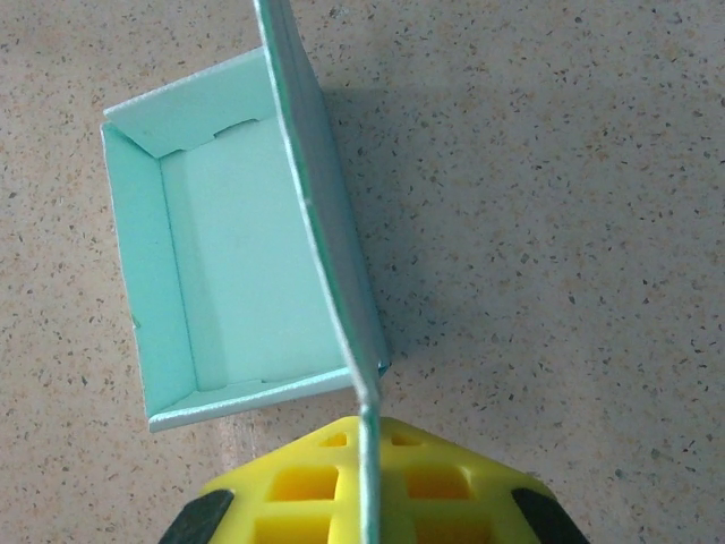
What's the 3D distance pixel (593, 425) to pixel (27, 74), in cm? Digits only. 37.7
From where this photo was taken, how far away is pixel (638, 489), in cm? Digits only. 19.0
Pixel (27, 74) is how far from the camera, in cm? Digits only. 27.6
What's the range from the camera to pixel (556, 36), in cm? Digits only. 21.8
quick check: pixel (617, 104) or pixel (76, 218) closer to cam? pixel (617, 104)
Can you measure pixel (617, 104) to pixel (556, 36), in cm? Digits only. 4.6
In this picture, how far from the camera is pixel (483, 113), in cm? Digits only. 22.0
